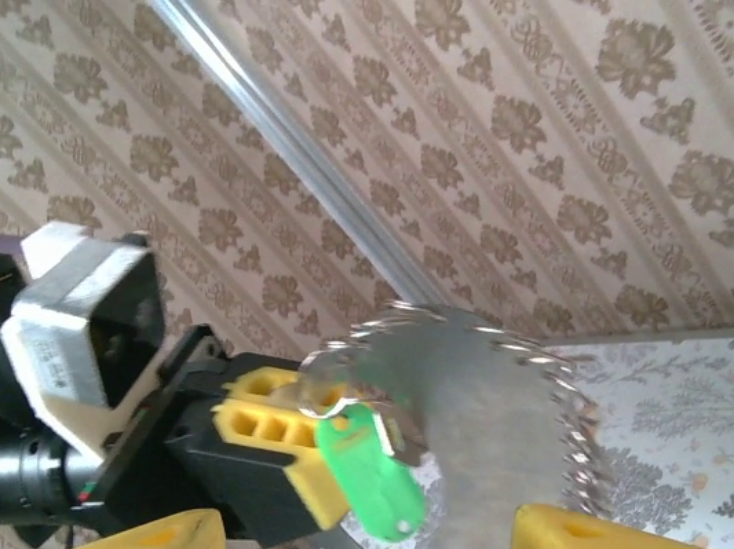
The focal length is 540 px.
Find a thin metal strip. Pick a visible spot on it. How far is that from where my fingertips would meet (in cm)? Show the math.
Where the fingertips would meet: pixel (368, 531), depth: about 9.3 cm
Thin metal strip: pixel (187, 17), depth: about 77.2 cm
Forward = object depth - fingertip depth = 77.2 - 9.3 = 67.9 cm
Right of the fingertips: about -25.4 cm
Down from the fingertips: about -48.5 cm
Distance = sqrt(forward^2 + right^2 + down^2) = sqrt(67.9^2 + (-25.4)^2 + (-48.5)^2) = 87.2 cm
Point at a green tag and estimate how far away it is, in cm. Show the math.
Position in the image: (380, 489)
Edge pixels: (335, 418), (409, 535)
Size in the image = sqrt((409 - 335)^2 + (535 - 418)^2) = 138 px
True size: about 4.5 cm
Distance = focal length * true size / size in the image = 540 * 4.5 / 138 = 17.6 cm
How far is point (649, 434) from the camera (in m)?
0.526
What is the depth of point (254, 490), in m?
0.185
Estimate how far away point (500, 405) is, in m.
0.171
